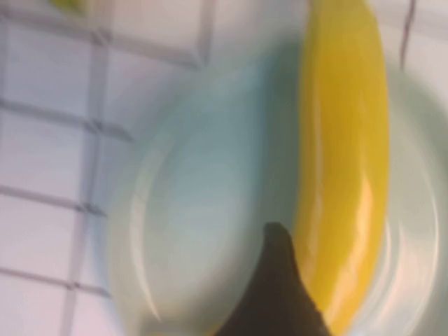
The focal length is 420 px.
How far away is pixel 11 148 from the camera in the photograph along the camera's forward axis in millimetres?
214

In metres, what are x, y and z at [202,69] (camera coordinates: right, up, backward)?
(-0.008, 0.051, -0.207)

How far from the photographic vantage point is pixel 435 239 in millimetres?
220

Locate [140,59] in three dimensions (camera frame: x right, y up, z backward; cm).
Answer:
(-3.8, 5.6, -20.9)

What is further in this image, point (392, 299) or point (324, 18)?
point (392, 299)

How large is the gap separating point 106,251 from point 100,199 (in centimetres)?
2.9

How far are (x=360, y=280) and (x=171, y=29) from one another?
14.5 cm

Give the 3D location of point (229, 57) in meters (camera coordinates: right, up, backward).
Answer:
(0.006, 0.057, -0.209)

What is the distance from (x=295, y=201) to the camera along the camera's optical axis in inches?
8.56

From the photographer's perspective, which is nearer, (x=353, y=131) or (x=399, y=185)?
(x=353, y=131)

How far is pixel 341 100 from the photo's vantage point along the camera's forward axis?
17.0 cm

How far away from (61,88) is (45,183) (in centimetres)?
4.9

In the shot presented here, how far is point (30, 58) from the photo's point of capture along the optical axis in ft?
0.683

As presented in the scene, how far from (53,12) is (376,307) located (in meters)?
0.221

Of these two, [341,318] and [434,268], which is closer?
[341,318]

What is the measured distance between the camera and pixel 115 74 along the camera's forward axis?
21.0 cm

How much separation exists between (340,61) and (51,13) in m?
0.138

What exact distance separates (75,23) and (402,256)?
202 mm

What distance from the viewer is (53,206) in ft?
0.714

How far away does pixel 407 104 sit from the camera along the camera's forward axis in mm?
208

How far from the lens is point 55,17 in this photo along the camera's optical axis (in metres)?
0.205
